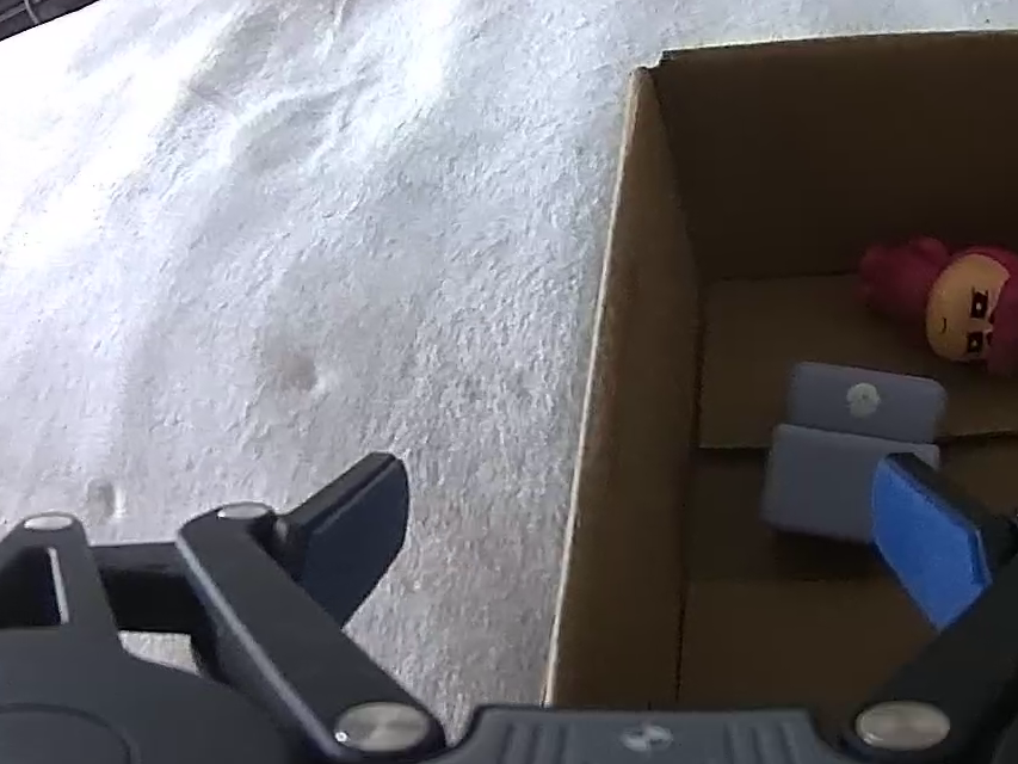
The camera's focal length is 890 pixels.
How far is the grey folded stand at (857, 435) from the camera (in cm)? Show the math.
Physical size ≈ 4.0 cm
Opposite edges: (840, 538), (868, 370)
Size in the image = √((868 − 840)² + (538 − 370)²) = 170 px
Depth = focal length × physical size / size in the image = 890 × 4.0 / 170 = 20.9 cm
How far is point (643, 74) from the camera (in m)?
0.232
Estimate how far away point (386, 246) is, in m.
0.351
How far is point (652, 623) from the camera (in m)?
0.181
